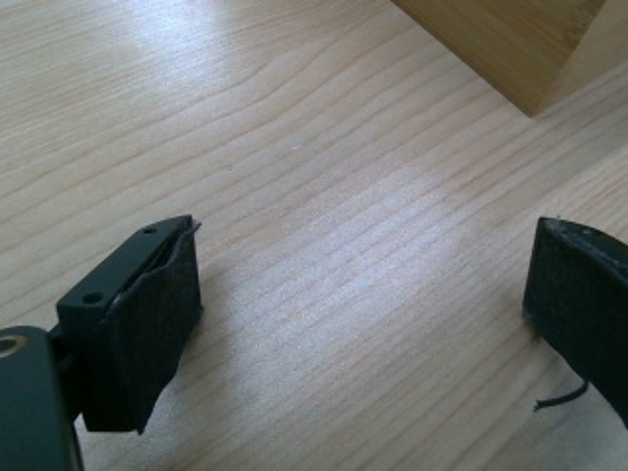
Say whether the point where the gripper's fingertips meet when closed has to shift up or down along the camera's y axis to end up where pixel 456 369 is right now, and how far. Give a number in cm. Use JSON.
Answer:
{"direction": "down", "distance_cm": 2.4}

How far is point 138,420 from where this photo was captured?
0.07 m

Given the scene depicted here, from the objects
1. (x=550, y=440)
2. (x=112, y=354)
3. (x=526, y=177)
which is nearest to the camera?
(x=112, y=354)

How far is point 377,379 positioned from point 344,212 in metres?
0.04

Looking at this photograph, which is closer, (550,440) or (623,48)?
(550,440)

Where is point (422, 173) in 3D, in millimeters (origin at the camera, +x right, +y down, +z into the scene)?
(30, -17, 118)

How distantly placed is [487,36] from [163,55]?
0.10 meters

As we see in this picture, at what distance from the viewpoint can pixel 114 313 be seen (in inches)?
2.34

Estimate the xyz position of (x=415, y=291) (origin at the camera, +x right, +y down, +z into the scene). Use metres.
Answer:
(0.024, 0.014, 0.103)

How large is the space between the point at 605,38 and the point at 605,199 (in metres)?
0.04

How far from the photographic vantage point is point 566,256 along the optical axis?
2.99 inches

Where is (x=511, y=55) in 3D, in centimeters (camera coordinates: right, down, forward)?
(5.6, -5.1, 12.0)

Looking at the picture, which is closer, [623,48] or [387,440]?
[387,440]

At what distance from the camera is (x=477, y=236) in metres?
0.11

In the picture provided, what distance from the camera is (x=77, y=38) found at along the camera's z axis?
145mm

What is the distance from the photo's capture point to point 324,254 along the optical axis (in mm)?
107

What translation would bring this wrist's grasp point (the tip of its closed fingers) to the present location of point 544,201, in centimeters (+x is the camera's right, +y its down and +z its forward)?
(5.0, -1.6, 0.1)

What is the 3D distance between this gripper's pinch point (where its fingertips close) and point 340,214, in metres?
0.01

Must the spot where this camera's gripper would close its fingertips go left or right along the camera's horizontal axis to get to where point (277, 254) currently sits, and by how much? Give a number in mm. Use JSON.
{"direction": "left", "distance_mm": 21}

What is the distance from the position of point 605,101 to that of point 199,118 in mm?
124

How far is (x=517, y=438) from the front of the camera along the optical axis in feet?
0.29

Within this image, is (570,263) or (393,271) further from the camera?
(393,271)

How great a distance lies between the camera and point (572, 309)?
0.248 ft

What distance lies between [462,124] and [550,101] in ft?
0.09

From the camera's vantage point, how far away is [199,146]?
0.12 metres

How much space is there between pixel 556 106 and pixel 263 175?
0.09 m

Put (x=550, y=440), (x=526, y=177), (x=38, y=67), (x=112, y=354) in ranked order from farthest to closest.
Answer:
(x=38, y=67), (x=526, y=177), (x=550, y=440), (x=112, y=354)
